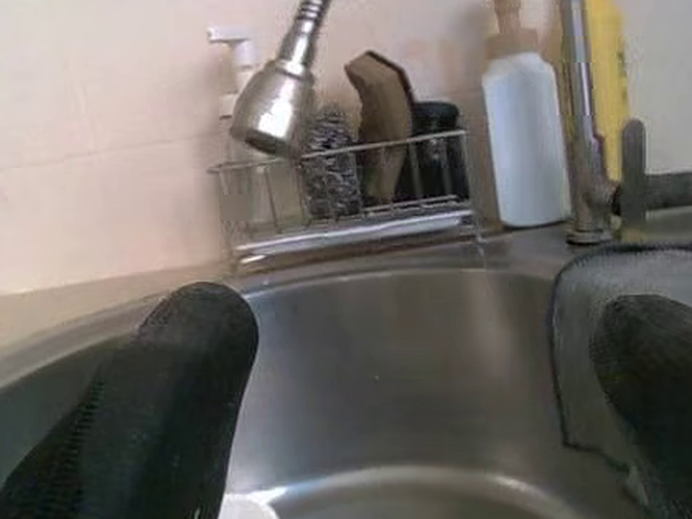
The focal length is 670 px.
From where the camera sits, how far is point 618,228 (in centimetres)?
44.7

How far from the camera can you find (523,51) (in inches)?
20.10

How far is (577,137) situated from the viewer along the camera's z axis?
1.525 feet

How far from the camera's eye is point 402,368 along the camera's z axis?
1.653ft

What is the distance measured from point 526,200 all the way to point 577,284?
0.14m

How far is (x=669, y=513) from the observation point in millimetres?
80

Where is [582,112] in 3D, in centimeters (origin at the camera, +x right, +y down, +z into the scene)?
(16.6, -10.3, 45.8)

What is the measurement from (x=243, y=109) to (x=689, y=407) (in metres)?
0.28

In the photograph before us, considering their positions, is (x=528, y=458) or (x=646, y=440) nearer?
(x=646, y=440)

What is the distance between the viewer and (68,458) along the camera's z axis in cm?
6.2

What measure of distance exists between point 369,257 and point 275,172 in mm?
104

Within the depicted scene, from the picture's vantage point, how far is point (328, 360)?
1.675ft

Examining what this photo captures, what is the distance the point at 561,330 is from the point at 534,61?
0.22 m

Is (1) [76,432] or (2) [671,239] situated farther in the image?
(2) [671,239]

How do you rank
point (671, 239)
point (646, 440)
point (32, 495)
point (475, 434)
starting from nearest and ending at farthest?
1. point (32, 495)
2. point (646, 440)
3. point (671, 239)
4. point (475, 434)

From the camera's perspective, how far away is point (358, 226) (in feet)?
1.73

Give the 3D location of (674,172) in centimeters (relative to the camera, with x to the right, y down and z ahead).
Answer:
(29.0, -7.7, 56.9)

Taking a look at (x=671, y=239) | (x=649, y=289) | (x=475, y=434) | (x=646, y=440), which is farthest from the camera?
(x=475, y=434)

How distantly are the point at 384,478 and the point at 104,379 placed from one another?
1.526 ft

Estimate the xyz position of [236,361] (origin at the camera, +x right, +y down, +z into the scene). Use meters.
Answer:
(-0.015, 0.014, 0.094)

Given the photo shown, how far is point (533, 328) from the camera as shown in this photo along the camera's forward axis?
0.44m

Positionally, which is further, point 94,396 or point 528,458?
point 528,458
